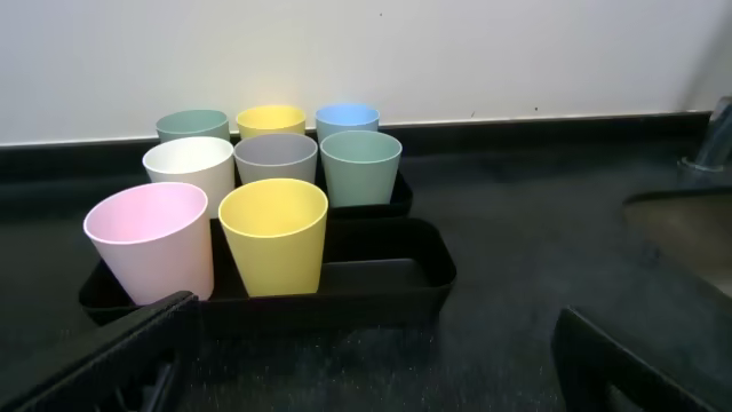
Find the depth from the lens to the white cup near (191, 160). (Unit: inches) It's roughly 14.2 in from the lens.
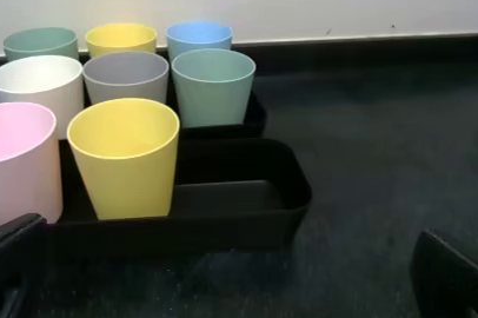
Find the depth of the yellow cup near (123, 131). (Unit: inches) It's roughly 11.4 in from the lens.
